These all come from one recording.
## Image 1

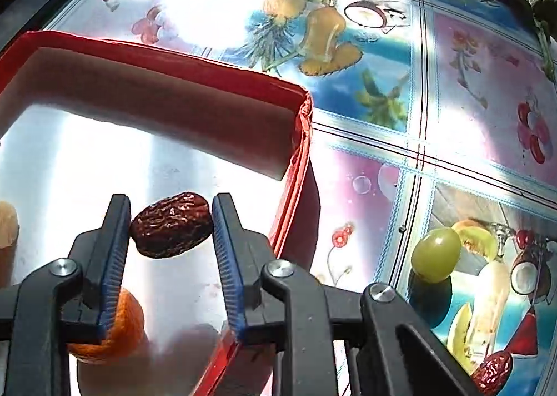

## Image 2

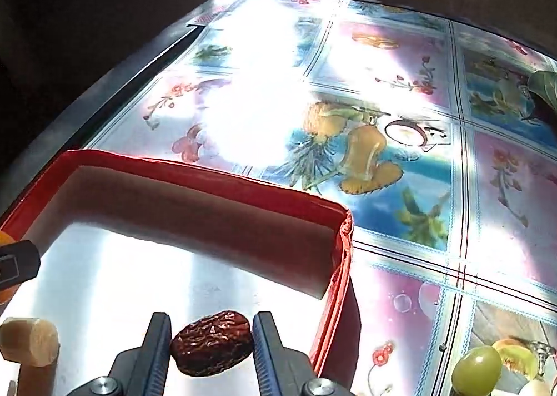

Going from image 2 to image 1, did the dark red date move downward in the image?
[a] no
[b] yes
a
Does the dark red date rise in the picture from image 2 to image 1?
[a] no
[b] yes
b
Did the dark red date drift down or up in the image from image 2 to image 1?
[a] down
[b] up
b
